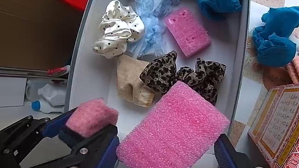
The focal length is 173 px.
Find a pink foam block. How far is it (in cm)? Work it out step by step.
Location: (173, 135)
Endpoints: (146, 115), (197, 161)
Span in the image = √((197 - 146)² + (161 - 115)²) = 69 px
Real span ≈ 4.5 cm
Depth = focal length × real span / span in the image = 173 × 4.5 / 69 = 11.3 cm
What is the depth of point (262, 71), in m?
0.22
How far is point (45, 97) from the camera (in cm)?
86.1
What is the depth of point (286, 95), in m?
0.14
